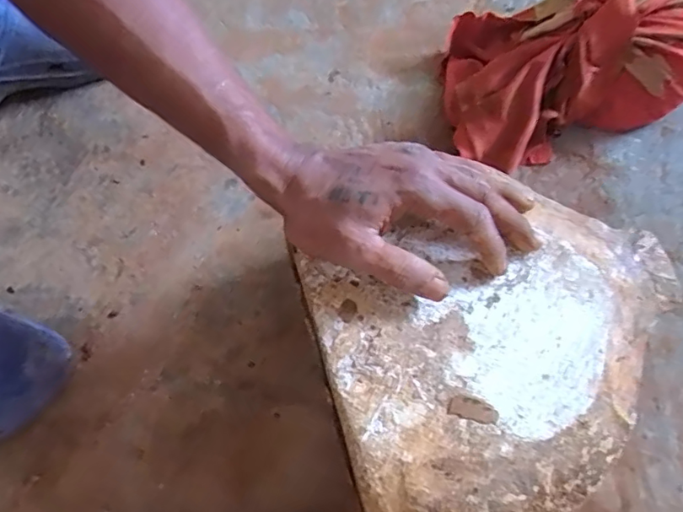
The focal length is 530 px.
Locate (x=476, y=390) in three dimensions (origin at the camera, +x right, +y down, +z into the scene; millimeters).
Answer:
(81, 81, 317)

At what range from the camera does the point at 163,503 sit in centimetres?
41.5

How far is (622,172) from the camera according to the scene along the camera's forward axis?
19.16 inches

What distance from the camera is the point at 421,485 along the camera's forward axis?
0.30m

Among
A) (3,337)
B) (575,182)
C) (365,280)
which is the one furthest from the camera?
(575,182)

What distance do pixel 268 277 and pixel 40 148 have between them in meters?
0.27

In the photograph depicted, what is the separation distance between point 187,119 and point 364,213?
124 mm

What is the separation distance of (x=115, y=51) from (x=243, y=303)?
0.23m

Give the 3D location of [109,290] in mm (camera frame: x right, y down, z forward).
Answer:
(-205, 30, 479)

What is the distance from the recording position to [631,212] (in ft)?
1.54

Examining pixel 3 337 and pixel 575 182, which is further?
pixel 575 182

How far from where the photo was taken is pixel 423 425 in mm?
309

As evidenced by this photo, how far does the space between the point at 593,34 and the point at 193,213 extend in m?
0.40

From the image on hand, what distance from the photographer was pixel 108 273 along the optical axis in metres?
0.49

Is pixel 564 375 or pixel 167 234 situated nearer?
pixel 564 375

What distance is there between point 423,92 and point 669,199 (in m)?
0.25

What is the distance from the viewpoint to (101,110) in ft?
1.80

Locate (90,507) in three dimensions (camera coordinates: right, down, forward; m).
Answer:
(-0.191, 0.192, 0.417)

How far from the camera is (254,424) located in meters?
0.43

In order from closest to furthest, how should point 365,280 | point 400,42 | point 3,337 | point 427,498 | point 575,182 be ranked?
point 427,498
point 365,280
point 3,337
point 575,182
point 400,42

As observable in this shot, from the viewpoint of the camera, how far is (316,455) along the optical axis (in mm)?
424

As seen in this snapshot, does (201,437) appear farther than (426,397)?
Yes
